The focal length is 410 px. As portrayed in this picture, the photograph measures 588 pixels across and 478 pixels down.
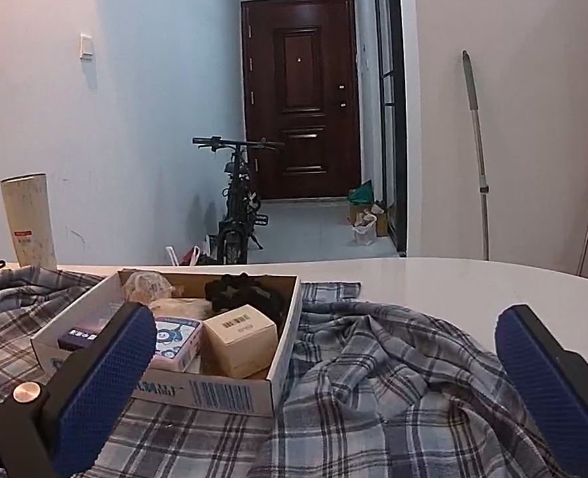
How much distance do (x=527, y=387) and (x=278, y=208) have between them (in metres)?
4.039

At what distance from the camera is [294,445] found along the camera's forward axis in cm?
25.2

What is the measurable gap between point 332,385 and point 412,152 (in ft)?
5.101

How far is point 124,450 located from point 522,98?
67.70 inches

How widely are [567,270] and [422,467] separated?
1813 mm

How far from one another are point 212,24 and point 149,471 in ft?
10.787

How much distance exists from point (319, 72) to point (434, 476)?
4224 millimetres

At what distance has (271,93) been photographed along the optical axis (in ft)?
13.424

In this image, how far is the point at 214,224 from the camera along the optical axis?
3.099 metres

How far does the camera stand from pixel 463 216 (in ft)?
5.127

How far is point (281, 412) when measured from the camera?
0.284 meters

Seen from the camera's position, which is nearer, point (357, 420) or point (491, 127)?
point (357, 420)

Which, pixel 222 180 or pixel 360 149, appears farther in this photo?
pixel 360 149

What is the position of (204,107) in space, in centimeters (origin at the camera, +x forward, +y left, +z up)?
(282.5, 67.2, 94.7)

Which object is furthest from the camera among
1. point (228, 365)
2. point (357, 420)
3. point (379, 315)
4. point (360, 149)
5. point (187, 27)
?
point (360, 149)

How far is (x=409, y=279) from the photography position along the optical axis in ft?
1.786

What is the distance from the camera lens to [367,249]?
2836 millimetres

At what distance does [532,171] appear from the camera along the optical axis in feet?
4.863

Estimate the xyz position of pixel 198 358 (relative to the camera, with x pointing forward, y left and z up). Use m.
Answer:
(0.340, 0.084, -0.106)

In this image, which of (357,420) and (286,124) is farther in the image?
(286,124)

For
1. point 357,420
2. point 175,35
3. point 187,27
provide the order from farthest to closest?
1. point 187,27
2. point 175,35
3. point 357,420

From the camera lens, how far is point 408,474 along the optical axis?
22.0 centimetres

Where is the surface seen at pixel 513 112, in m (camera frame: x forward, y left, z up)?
(1.422, -0.896, 0.498)
